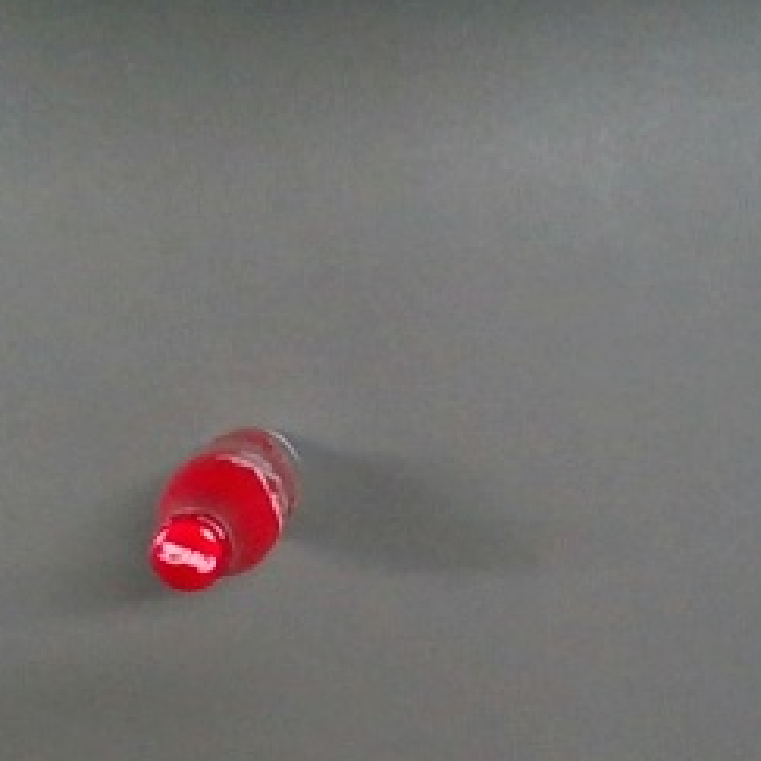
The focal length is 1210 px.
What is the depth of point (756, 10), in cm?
56.4
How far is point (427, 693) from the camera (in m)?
0.637
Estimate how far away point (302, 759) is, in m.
0.645
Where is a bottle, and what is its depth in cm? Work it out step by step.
Pixel: (223, 502)
Edge pixels: (180, 467), (267, 553)
Apparent size = sqrt((267 - 180)^2 + (553 - 467)^2) = 122 px
Actual size: about 5.0 cm
Distance from the camera = focal length * actual size / apparent size = 1210 * 5.0 / 122 = 49.6 cm
